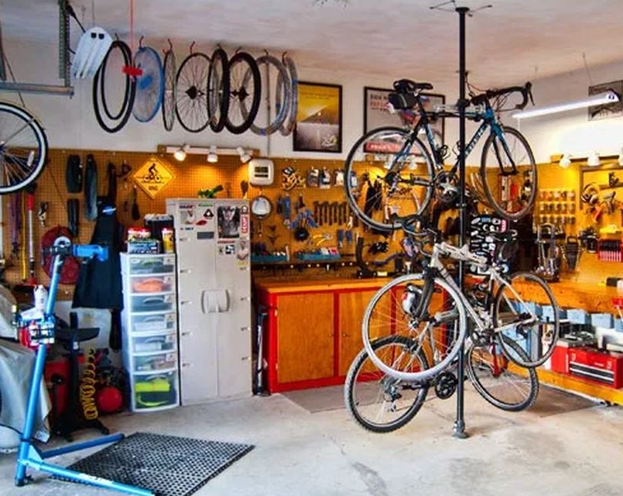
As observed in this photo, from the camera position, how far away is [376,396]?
218 inches

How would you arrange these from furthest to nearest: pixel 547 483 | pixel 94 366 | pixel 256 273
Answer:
pixel 256 273, pixel 94 366, pixel 547 483

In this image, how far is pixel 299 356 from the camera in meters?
5.71

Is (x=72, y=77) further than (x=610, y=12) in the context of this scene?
Yes

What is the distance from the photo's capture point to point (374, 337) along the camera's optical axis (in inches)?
233

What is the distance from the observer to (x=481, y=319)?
4.48 m

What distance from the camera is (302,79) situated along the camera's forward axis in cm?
616

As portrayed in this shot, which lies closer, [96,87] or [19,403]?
[19,403]

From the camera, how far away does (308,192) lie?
6234mm

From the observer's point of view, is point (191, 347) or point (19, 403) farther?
point (191, 347)

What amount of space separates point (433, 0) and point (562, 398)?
3629mm

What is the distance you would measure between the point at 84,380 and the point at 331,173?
3.07 meters

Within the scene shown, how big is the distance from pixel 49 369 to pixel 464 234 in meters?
3.32

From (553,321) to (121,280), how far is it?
12.0 ft

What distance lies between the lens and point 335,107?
6320mm

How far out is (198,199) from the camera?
5.32 m

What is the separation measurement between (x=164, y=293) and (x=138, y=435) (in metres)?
1.19

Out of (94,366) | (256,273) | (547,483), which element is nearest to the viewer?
(547,483)

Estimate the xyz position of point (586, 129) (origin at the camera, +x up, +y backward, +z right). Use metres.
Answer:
(1.22, -6.28, 2.81)

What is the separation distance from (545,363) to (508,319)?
4.09 ft

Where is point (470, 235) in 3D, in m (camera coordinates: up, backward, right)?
(0.13, -6.46, 1.67)

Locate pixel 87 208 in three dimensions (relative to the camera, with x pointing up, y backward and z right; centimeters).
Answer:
(35, -539, -197)

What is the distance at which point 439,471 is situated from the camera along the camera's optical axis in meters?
3.97
